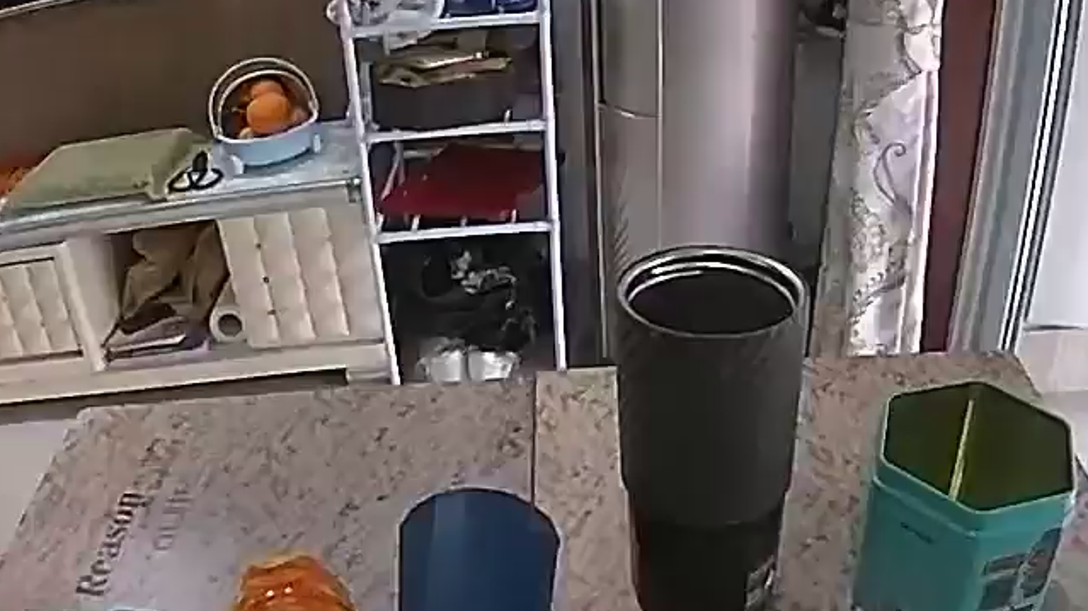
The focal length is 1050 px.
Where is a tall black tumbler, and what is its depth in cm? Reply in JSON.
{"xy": [683, 467], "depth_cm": 41.3}
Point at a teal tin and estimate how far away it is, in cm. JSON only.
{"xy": [976, 467], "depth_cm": 52.3}
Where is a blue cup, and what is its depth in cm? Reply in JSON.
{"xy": [474, 605], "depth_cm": 42.8}
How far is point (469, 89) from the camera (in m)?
1.538
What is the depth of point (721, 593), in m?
0.461
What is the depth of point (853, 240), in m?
1.633
